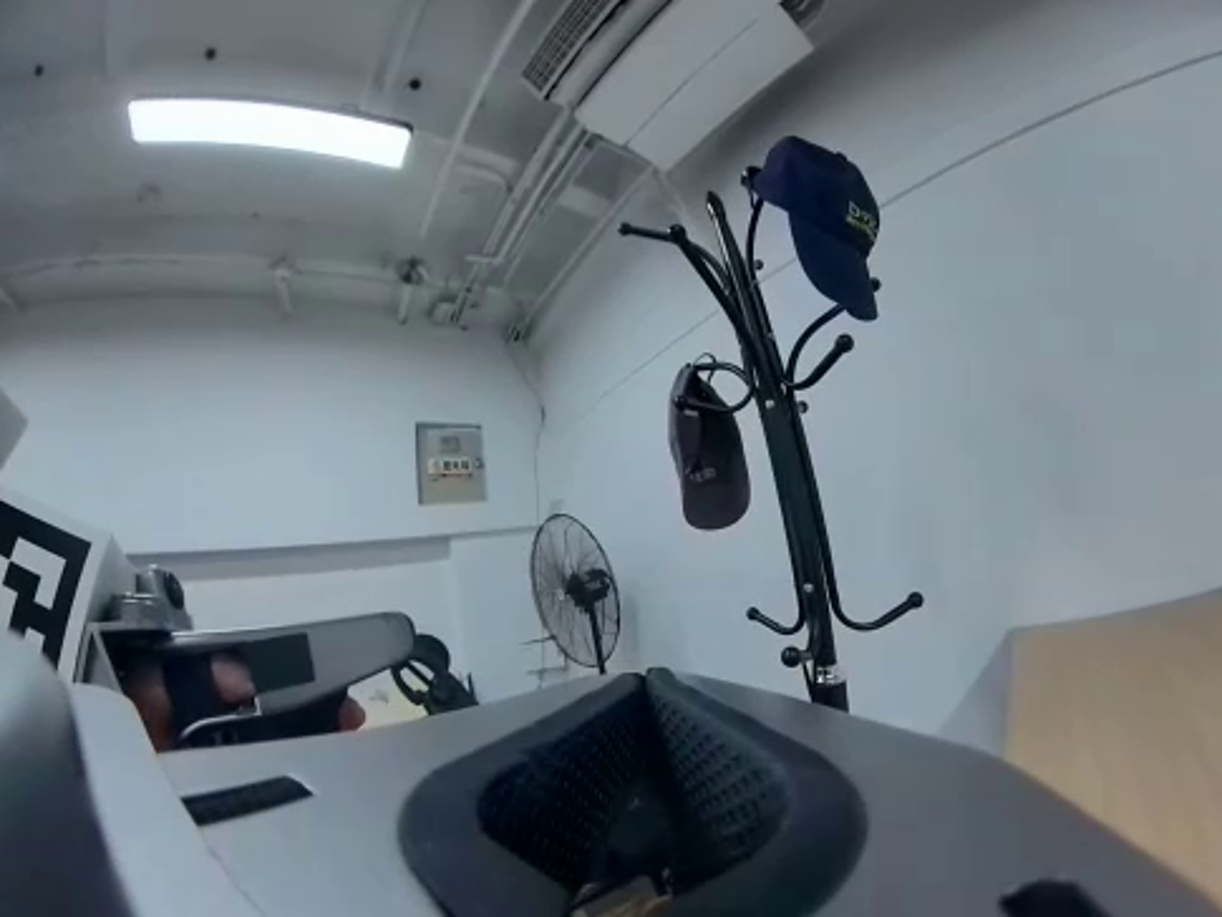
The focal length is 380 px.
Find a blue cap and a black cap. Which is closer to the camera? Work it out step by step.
Blue cap: pixel (830, 220), depth: about 36.3 cm
Black cap: pixel (711, 444), depth: about 72.6 cm
Comparison: 36.3 < 72.6
Closer to the camera: blue cap
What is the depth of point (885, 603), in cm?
109.8
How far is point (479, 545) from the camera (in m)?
2.456
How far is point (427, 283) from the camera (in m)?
2.204
